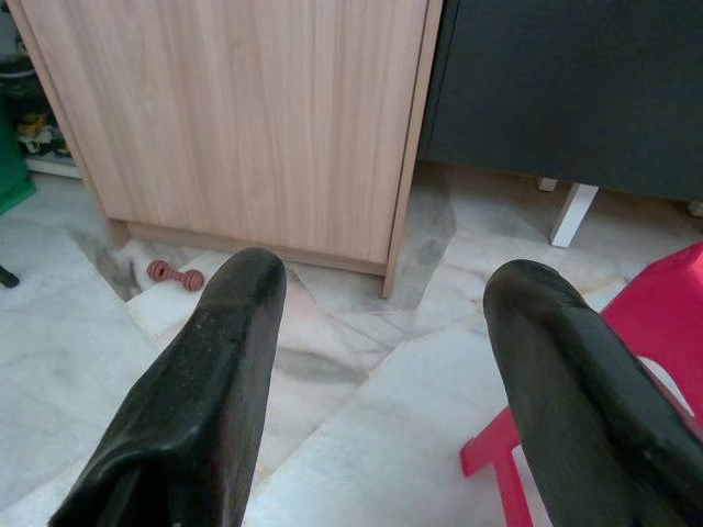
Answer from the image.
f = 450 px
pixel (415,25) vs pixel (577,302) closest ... pixel (577,302)
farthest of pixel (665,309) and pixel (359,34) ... pixel (359,34)
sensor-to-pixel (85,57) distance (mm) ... 627
